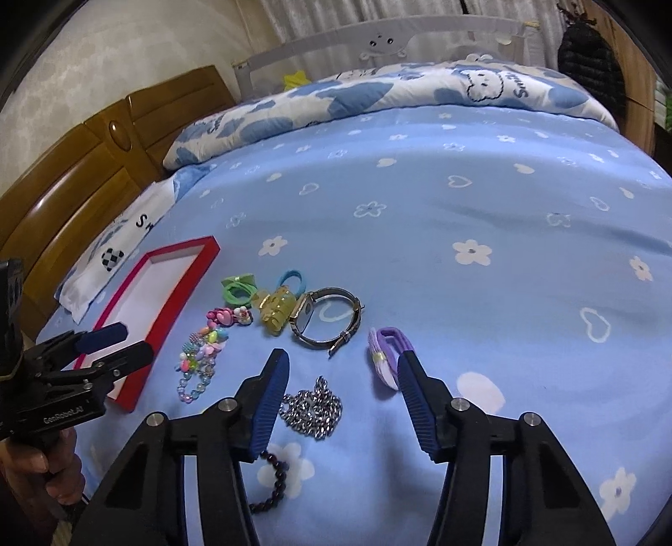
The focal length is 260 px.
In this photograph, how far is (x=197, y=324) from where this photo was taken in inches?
10.68

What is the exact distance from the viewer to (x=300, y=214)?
0.370 metres

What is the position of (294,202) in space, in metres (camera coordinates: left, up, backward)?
(0.077, 0.139, -0.404)

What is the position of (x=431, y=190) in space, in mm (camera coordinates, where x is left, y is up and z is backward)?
(-125, 134, -325)

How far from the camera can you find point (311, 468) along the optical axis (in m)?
0.141

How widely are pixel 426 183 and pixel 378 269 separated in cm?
18.2

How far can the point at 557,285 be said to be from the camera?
181 mm

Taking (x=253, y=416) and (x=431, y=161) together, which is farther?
(x=431, y=161)

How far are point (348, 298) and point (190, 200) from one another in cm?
64.3

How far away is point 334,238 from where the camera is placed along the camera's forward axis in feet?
1.007

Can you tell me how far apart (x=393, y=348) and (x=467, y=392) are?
0.208ft

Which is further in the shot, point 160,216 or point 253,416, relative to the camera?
point 160,216

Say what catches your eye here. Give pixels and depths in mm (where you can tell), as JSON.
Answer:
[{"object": "purple bow tie", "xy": [388, 354]}, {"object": "empty red tray", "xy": [168, 303], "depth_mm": 277}, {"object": "wooden headboard", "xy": [84, 167]}, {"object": "watch", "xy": [325, 316], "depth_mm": 232}, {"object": "silver chain", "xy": [312, 405]}, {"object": "black bead bracelet", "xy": [271, 483]}]

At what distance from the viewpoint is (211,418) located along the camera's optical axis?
0.067 m

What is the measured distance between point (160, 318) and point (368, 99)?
0.866m

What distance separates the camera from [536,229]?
0.232m

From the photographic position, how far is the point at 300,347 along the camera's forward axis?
21.6cm

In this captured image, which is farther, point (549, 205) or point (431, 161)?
point (431, 161)
